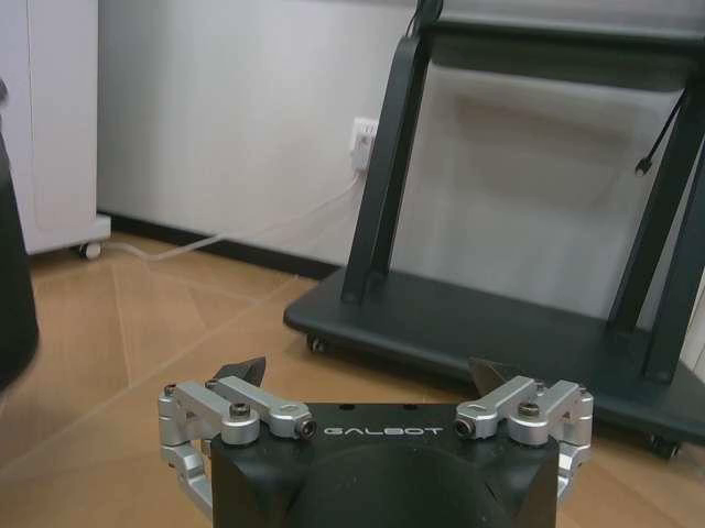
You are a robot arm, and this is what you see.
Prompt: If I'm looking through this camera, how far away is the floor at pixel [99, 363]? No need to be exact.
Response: 654 millimeters

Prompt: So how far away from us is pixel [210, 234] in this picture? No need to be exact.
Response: 1250 millimeters

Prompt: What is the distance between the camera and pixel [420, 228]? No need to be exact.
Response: 1086 millimeters

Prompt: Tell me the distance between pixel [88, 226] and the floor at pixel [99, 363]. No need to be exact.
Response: 494 millimeters

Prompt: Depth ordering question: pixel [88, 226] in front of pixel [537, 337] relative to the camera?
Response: no

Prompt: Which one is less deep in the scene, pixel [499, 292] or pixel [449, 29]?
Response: pixel [449, 29]

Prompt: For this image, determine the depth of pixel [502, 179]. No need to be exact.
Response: 1011 millimeters

